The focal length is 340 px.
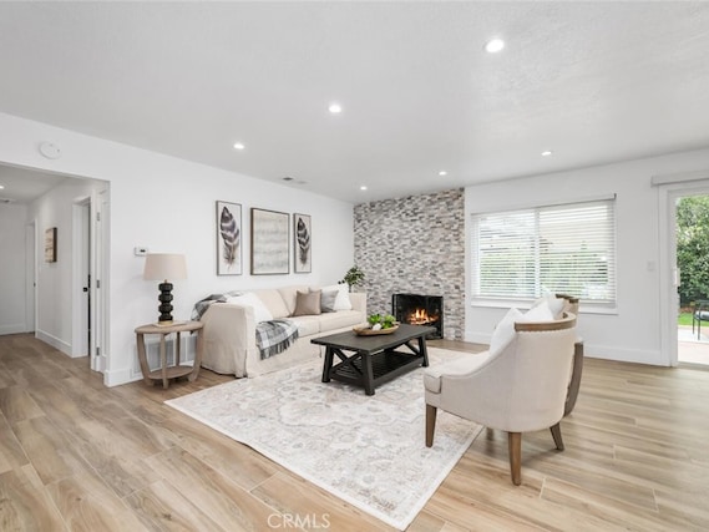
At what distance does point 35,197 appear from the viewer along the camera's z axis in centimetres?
591

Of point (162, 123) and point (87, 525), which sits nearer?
point (87, 525)

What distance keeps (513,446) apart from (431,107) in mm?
2459

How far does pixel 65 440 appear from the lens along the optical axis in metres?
2.40

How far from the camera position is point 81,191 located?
443cm

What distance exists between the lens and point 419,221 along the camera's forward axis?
232 inches

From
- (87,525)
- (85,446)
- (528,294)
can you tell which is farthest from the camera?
(528,294)

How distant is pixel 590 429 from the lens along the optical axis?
2366 millimetres

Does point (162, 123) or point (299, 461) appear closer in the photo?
point (299, 461)

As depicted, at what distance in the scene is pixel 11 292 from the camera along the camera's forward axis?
6356 mm

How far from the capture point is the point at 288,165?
431cm

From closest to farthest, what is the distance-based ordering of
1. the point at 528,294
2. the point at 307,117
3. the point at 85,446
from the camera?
the point at 85,446 < the point at 307,117 < the point at 528,294

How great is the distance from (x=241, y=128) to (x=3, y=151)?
1898 millimetres

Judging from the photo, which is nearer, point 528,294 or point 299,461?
point 299,461

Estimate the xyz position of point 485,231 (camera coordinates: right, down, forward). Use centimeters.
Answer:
(211, -56, 527)

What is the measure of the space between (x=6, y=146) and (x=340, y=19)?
10.1 feet

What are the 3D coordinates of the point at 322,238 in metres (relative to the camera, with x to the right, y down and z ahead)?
(-0.57, -0.50, 6.16)

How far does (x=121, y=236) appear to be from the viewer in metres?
3.65

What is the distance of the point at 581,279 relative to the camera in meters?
4.43

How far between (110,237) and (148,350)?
50.1 inches

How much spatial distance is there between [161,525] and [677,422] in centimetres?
342

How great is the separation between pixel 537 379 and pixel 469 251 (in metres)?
3.77

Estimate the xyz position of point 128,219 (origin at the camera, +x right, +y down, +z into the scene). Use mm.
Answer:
(-2383, -491, 3702)
